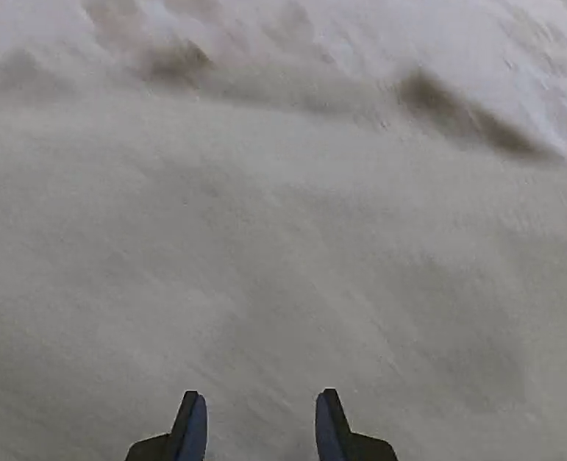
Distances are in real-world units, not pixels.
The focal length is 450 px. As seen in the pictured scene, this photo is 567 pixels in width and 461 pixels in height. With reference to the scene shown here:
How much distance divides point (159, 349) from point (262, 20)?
23.9 cm

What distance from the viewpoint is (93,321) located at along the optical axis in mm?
176

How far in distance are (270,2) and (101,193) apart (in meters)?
0.20

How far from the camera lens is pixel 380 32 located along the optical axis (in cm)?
29.1

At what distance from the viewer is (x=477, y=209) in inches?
7.89

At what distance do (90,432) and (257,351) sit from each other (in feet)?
0.25

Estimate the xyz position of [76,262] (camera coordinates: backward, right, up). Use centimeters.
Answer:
(-19.1, -9.4, -1.3)

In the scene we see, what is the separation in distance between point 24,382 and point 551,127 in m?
0.32

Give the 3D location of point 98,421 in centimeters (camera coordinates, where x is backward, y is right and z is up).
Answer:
(-15.5, -7.2, -7.3)

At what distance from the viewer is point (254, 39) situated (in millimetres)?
284

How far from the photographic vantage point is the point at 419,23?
305 millimetres

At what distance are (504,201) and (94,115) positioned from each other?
22.6 centimetres

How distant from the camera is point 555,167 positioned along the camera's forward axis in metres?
0.22

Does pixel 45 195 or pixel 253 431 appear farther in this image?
pixel 45 195

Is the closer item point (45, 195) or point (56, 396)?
point (56, 396)

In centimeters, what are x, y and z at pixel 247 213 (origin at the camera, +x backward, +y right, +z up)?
(-20.0, -1.6, 0.8)

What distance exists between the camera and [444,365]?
0.17m

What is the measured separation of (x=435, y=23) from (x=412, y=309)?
242mm

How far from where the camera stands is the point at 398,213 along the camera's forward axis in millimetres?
199

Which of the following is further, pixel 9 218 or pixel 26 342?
pixel 9 218

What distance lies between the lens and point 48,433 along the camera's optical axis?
0.496 ft

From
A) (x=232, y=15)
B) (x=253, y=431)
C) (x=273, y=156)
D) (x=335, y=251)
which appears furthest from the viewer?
(x=232, y=15)

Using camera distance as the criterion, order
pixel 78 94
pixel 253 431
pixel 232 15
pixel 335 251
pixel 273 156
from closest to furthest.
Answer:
pixel 253 431, pixel 335 251, pixel 273 156, pixel 78 94, pixel 232 15
